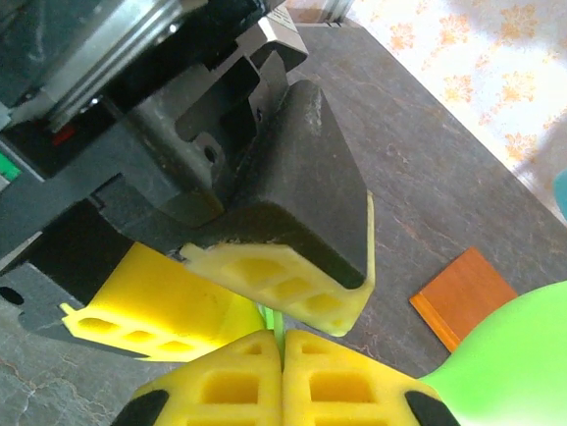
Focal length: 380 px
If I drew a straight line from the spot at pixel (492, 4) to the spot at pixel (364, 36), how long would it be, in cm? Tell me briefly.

Somewhere around 21.9 cm.

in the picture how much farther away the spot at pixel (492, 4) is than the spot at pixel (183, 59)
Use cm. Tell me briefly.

The spot at pixel (492, 4) is 50.5 cm farther back.

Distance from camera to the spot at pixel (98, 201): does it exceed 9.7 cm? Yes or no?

No.

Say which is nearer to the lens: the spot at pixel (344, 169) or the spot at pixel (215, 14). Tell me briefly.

Pretty sure it's the spot at pixel (215, 14).

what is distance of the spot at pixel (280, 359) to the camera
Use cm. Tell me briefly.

I'd estimate 7.6 cm.

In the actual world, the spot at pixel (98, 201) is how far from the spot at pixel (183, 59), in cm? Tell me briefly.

The distance is about 3.0 cm.

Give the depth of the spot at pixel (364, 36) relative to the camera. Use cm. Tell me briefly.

Roughly 71.4 cm from the viewpoint.

